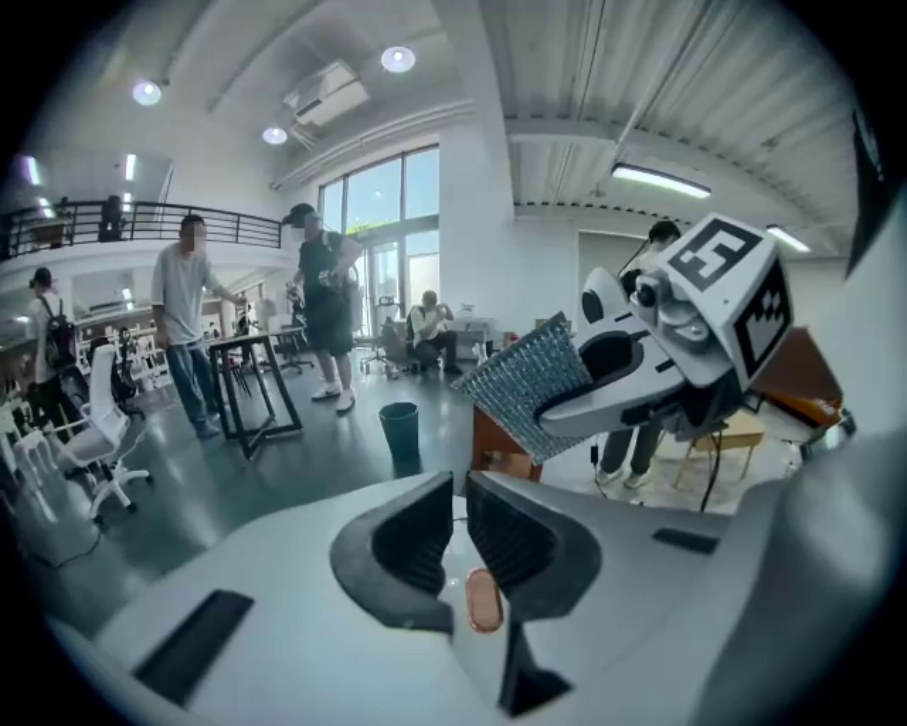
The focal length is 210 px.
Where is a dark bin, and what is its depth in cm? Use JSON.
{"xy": [398, 431], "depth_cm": 116.5}
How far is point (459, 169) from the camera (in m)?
3.32
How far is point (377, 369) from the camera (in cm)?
340.0
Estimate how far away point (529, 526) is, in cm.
5.8
